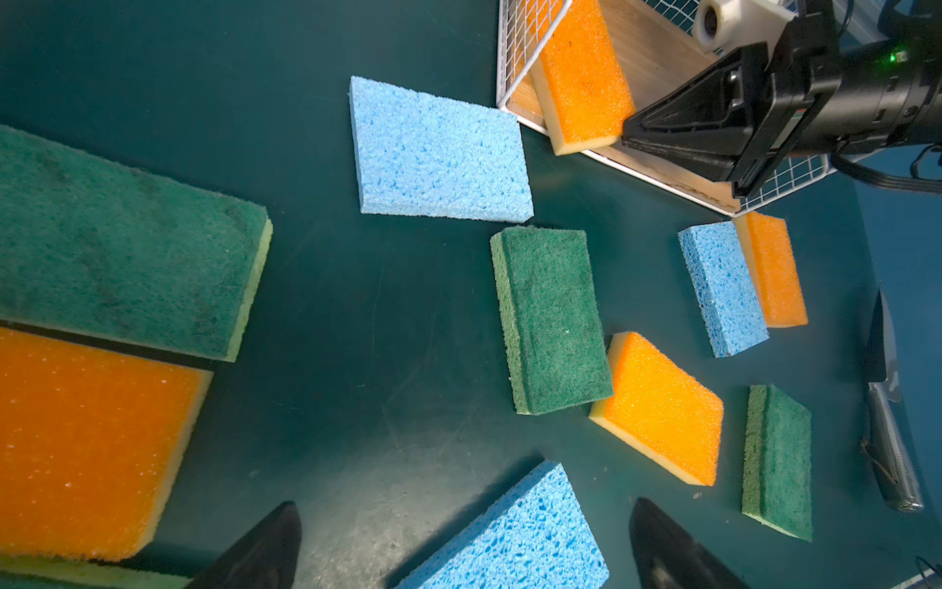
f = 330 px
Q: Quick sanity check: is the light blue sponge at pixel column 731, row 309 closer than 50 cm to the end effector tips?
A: Yes
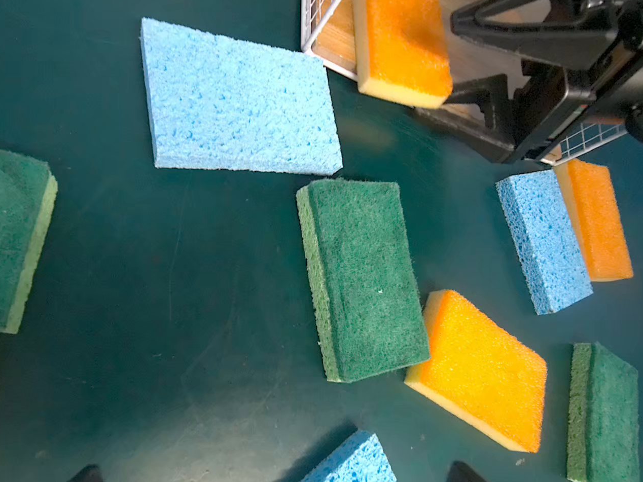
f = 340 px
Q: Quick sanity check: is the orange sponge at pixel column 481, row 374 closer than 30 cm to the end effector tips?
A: Yes
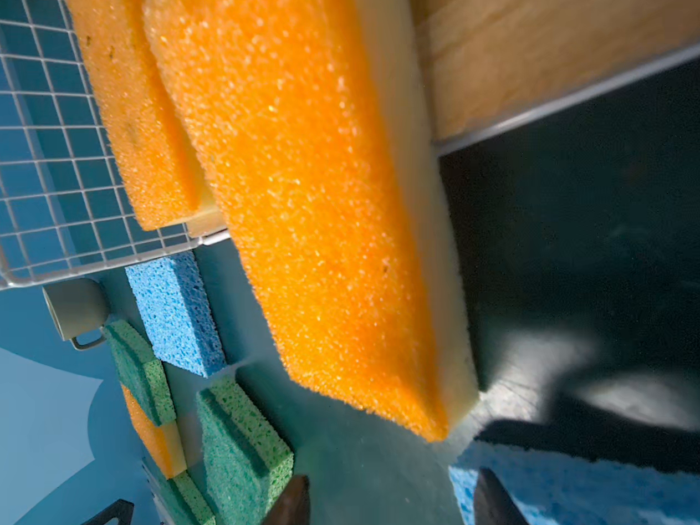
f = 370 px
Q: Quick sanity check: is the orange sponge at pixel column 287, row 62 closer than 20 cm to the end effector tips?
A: Yes
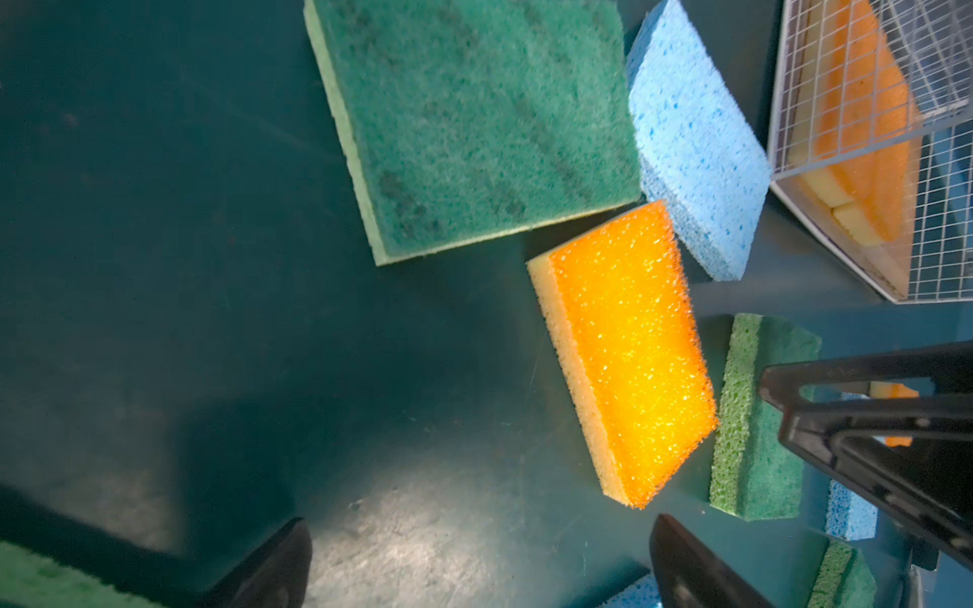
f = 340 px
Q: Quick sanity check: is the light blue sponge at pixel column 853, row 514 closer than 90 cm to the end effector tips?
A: Yes
